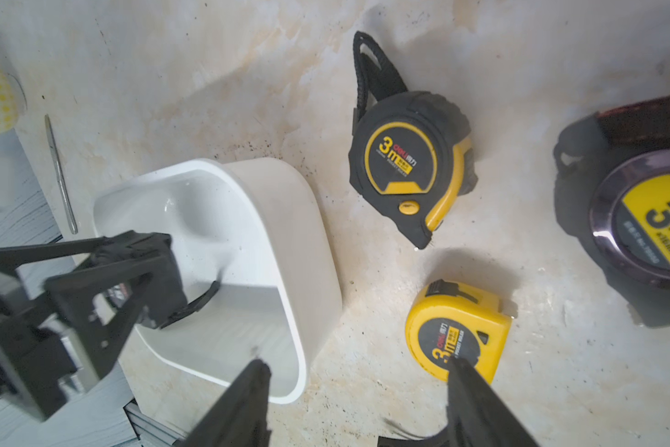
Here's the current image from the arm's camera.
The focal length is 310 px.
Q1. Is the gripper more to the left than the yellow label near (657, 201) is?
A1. Yep

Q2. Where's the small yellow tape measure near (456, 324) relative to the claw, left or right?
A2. Right

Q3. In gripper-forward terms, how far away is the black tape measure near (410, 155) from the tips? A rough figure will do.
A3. ~8 centimetres

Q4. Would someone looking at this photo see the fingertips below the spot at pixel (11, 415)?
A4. Nope

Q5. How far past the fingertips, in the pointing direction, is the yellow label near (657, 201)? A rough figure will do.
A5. ~3 centimetres

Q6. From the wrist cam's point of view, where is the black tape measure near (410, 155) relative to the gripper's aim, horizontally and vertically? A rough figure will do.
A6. 2 centimetres to the right and 3 centimetres up

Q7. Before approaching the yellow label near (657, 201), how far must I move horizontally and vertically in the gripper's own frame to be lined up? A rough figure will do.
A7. 10 centimetres to the right and 4 centimetres up

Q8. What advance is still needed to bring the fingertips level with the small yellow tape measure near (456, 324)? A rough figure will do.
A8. ~6 centimetres

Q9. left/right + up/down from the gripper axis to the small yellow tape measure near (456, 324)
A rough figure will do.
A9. 5 centimetres to the right and 5 centimetres down

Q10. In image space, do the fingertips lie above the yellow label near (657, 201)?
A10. Nope

